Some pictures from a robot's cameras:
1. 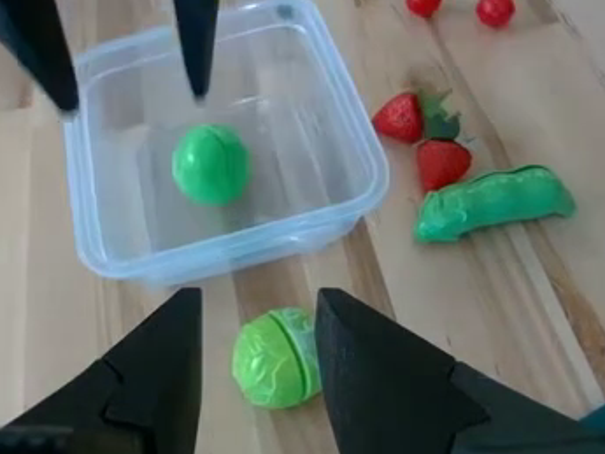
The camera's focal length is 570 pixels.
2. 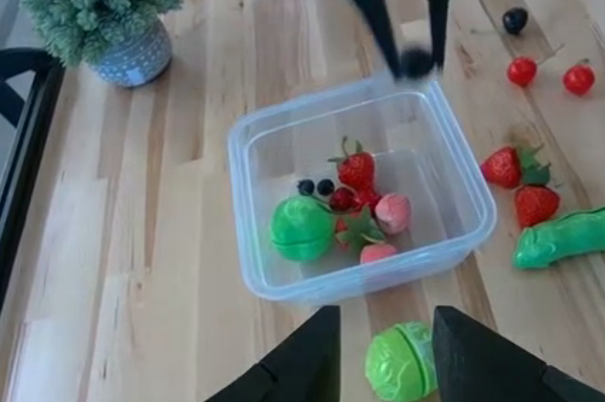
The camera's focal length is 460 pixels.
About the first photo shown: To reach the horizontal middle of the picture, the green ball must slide right.
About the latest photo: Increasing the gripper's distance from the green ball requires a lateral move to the left.
